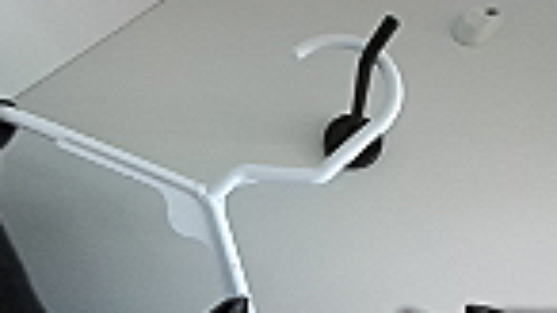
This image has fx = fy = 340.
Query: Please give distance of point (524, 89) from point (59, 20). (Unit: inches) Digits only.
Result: 17.0
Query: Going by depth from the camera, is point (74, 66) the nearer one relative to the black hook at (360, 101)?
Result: no
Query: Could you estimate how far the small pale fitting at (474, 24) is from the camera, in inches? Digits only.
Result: 12.6
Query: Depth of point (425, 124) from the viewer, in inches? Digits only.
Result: 11.4
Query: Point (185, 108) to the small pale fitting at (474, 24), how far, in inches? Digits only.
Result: 11.1
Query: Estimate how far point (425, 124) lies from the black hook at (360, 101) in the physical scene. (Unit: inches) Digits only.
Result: 3.9
